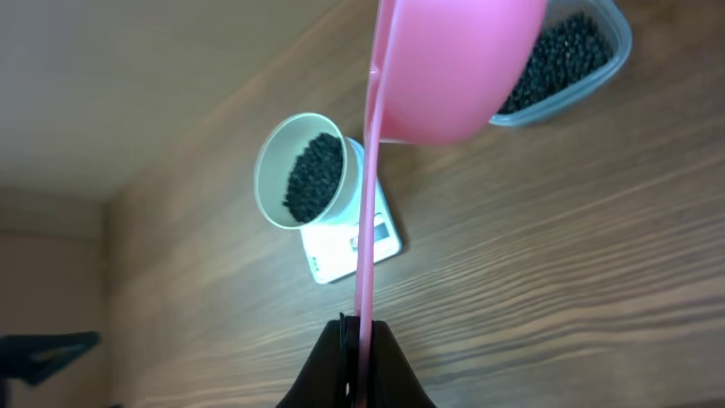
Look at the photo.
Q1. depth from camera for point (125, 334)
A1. Approx. 87.7 centimeters.

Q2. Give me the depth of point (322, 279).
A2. Approx. 57.1 centimeters.

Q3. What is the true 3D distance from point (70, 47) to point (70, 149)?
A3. Approx. 30.7 centimeters.

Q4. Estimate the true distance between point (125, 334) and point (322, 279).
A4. Approx. 62.4 centimeters.

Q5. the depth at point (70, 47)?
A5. Approx. 60.3 centimeters.

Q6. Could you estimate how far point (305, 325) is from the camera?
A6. Approx. 59.5 centimeters.

